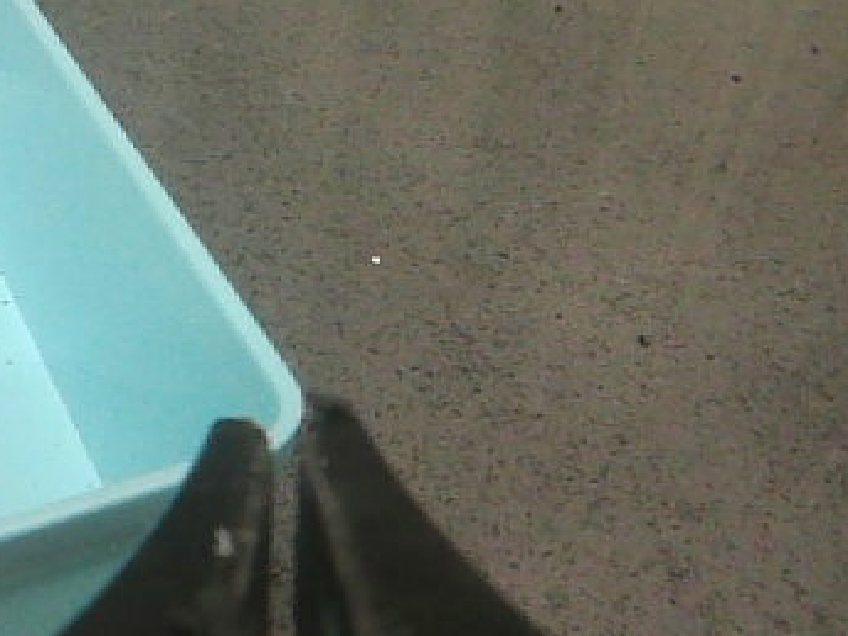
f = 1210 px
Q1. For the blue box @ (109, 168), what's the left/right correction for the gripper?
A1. Left by 3.6 cm

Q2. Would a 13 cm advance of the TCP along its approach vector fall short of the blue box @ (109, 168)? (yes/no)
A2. Yes

